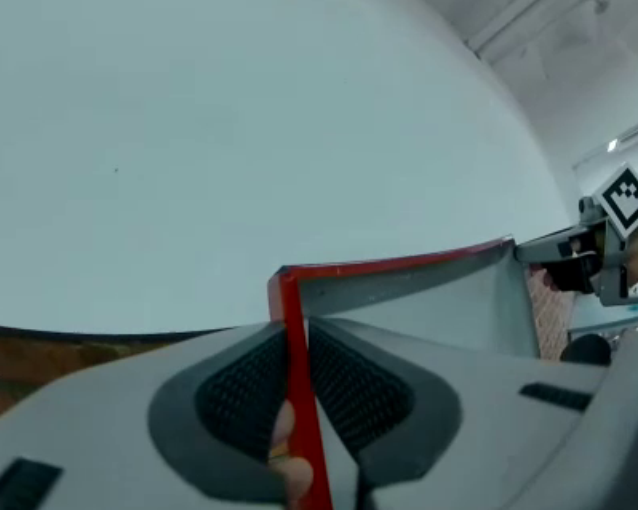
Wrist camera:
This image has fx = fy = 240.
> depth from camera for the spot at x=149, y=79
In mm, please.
140 mm.
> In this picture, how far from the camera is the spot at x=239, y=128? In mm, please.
181 mm.
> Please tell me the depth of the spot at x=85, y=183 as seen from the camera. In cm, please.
11.4 cm.
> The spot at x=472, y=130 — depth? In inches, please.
20.7 in.
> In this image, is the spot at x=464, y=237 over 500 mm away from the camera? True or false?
False.
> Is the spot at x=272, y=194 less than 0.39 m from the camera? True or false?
True.
